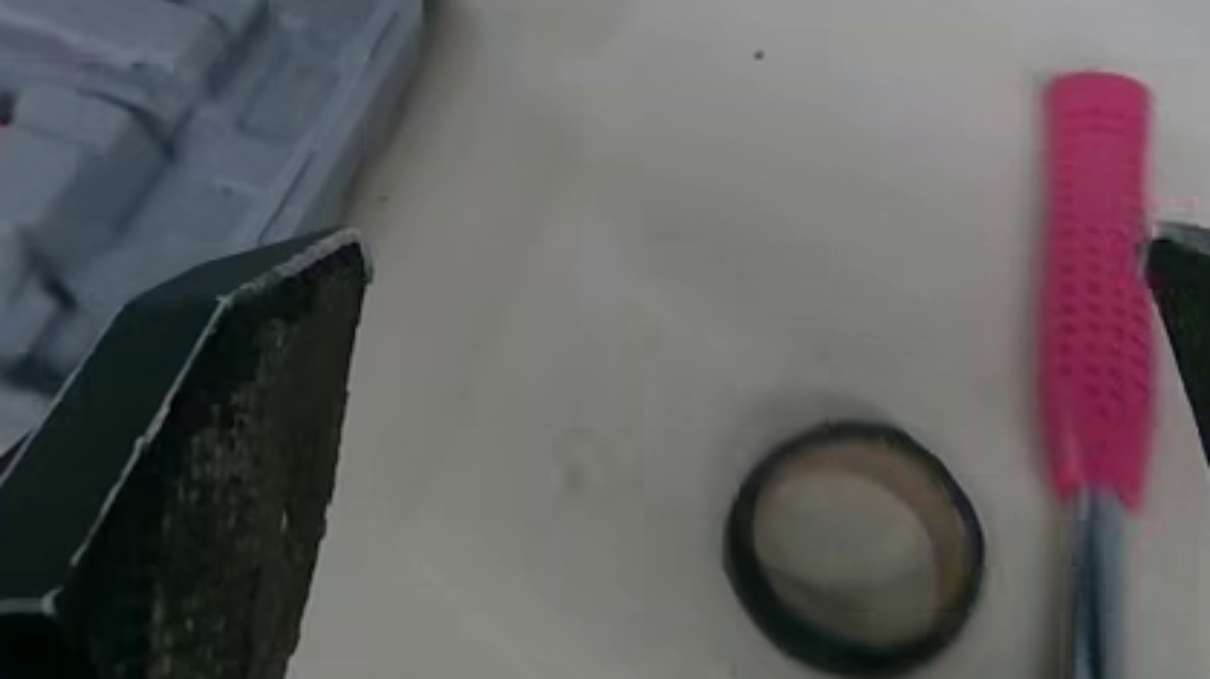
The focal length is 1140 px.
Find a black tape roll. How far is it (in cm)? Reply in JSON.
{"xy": [879, 455], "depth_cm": 19.8}
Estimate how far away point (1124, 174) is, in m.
0.235
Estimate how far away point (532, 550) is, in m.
0.183
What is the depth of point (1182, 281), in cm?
9.6
